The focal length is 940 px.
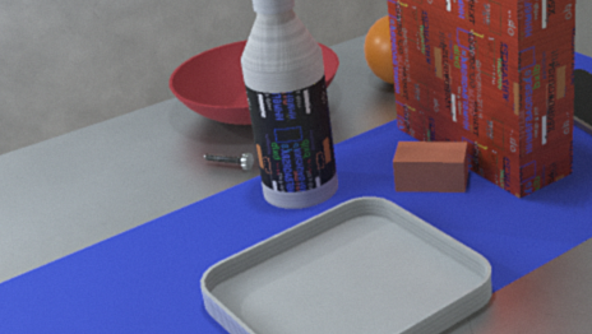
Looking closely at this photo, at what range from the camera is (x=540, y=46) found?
25.97 inches

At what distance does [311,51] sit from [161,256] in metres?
0.19

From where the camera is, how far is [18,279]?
0.71 meters

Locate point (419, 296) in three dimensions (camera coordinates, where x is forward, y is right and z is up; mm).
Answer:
(618, 81, -86)

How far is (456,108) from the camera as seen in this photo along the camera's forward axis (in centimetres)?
74.3

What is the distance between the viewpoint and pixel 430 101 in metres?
0.77

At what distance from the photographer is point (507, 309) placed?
599 millimetres

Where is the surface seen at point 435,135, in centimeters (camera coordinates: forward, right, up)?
(78.4, 11.7, 2.6)

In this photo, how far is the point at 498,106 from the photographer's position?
69.3 centimetres

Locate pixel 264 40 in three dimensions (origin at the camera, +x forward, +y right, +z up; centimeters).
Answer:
(68.5, -2.2, 9.1)

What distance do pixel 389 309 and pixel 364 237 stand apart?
0.09m

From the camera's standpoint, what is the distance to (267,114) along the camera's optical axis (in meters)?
0.70

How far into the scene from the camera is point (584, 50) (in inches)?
36.81

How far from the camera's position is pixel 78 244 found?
73.8 centimetres
